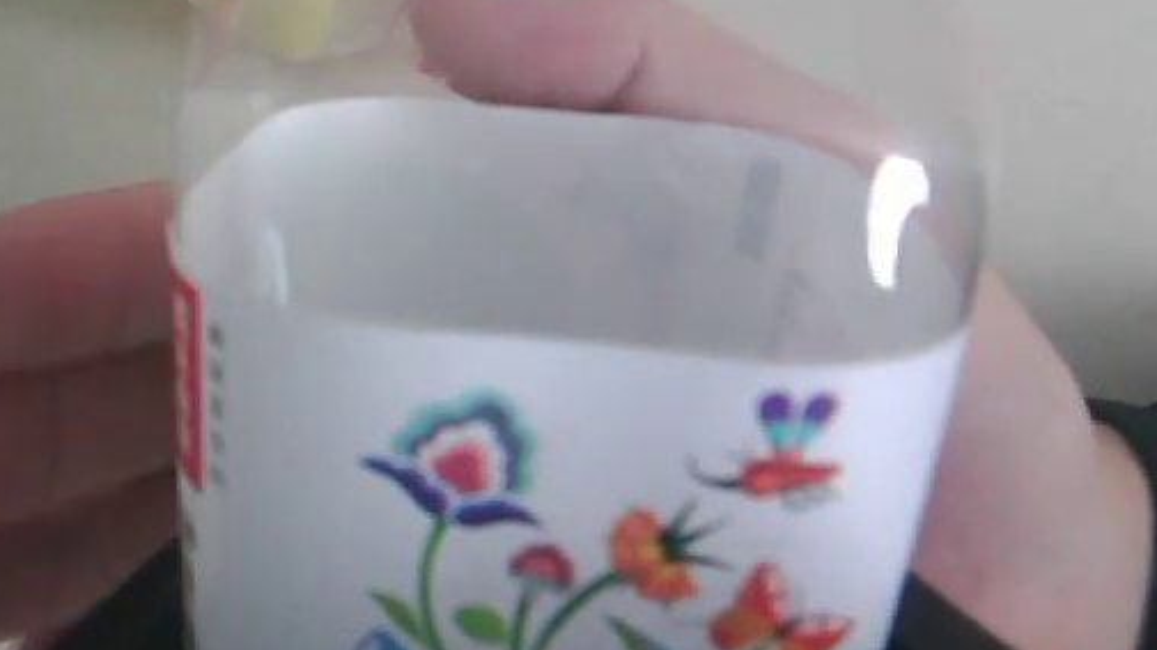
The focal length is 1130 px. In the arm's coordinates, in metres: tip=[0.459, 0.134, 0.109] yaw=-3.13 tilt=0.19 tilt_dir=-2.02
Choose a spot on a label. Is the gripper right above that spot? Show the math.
Label: pixel (570, 550)
Spot straight below the gripper: (442, 338)
Error right in the picture: about -0.002 m
Error up in the picture: about 0.027 m (measured parallel to the ground, though from here the point appears below the landing spot)
Picture right, in the arm's axes = (cos(yaw), sin(yaw)) = (cos(-3.13), sin(-3.13)) = (-1.000, -0.012)
Picture up, in the arm's axes = (-sin(yaw), cos(yaw)) = (0.012, -1.000)
Move = error right * picture right + error up * picture up = -0.002 * (-1.000, -0.012) + 0.027 * (0.012, -1.000) = (0.002, -0.027) m
New position = tip + move = (0.459, 0.134) + (0.002, -0.027) = (0.461, 0.107) m
Length of the move = sqrt(0.002^2 + (-0.027)^2) = 0.027 m
Lined up (within 0.02 m)? 0.027 >= 0.02, so no
